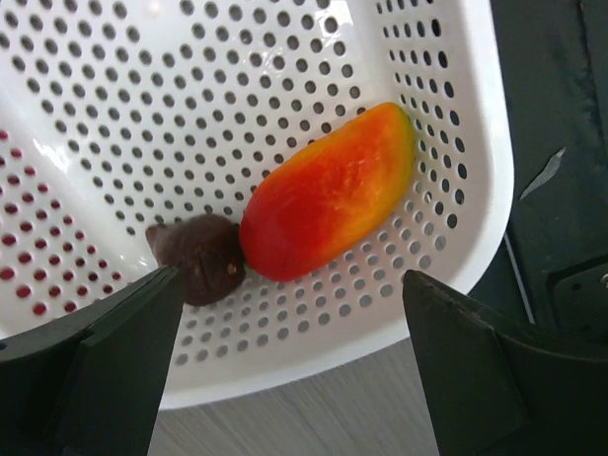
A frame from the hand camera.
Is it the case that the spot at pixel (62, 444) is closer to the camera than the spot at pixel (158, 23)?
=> Yes
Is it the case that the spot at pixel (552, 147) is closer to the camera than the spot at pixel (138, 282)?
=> No
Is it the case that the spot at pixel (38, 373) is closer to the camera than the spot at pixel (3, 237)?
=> Yes
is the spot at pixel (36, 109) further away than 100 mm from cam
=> Yes
